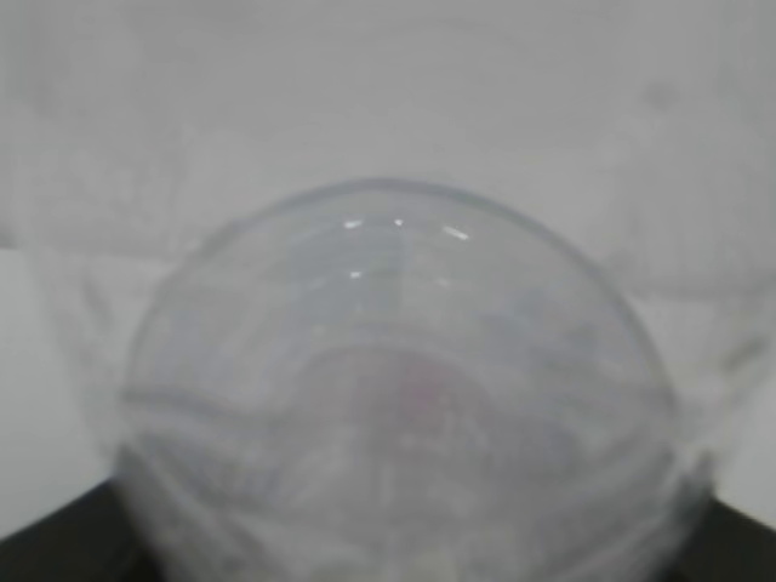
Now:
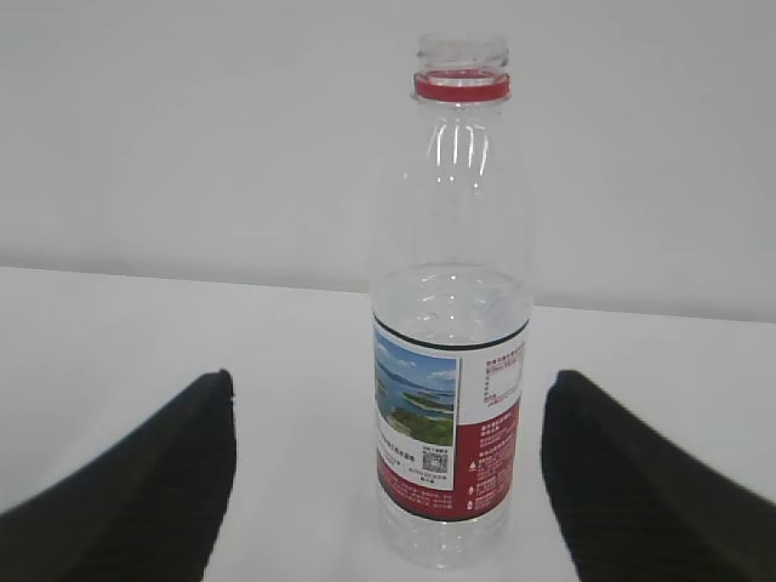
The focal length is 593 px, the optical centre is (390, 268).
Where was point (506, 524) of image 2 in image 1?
out of view
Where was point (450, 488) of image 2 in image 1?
out of view
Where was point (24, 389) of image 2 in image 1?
out of view
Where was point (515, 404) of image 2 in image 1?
out of view
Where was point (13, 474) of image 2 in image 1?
out of view
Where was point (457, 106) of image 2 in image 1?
out of view
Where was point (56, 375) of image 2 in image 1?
out of view
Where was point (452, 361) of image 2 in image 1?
out of view
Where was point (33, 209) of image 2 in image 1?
out of view
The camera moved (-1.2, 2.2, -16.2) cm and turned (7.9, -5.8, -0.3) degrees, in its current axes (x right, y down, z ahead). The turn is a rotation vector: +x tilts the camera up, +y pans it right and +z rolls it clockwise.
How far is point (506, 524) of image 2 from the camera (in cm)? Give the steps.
Same point in image 1: out of view, so can't triangulate
Estimated depth ~ 28.0 cm
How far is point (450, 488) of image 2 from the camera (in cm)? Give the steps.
Same point in image 1: out of view, so can't triangulate
Estimated depth ~ 24.5 cm
